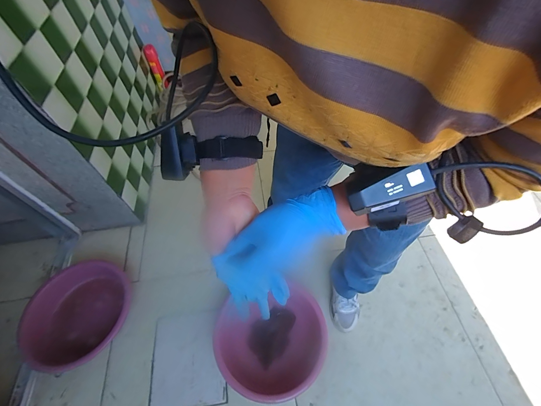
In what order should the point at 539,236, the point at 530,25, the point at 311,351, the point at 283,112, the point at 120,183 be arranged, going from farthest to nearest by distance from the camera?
the point at 539,236 > the point at 120,183 > the point at 311,351 > the point at 283,112 > the point at 530,25

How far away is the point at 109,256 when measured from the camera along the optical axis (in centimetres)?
112.9

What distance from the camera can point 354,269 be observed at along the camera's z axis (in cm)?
76.9

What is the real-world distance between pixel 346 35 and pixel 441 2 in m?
0.05

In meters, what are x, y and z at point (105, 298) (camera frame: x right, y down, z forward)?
(-0.646, 0.375, 1.018)

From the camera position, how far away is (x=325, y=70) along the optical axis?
164mm

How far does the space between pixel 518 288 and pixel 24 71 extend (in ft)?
6.50

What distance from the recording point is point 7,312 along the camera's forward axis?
3.303 ft

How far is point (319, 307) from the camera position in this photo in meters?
0.94

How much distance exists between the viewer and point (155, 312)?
1001mm

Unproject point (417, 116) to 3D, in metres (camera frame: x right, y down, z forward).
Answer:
(0.081, -0.048, 0.143)

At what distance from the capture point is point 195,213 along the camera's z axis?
1.29 m

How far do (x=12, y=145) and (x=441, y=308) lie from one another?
1.53m

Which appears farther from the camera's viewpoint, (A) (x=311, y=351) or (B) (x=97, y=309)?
(B) (x=97, y=309)

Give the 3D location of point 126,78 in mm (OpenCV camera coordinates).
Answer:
(-712, -619, 1286)

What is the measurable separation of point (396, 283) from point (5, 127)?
137.3 centimetres

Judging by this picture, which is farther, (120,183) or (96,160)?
(120,183)

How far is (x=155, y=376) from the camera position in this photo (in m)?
0.87

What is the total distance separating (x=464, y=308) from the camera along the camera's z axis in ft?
3.23

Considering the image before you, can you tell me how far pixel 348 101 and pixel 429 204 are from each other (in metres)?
0.14

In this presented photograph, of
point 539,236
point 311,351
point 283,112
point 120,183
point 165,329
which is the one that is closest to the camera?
point 283,112

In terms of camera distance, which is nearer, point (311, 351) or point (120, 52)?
point (311, 351)

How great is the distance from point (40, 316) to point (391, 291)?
129.8 cm
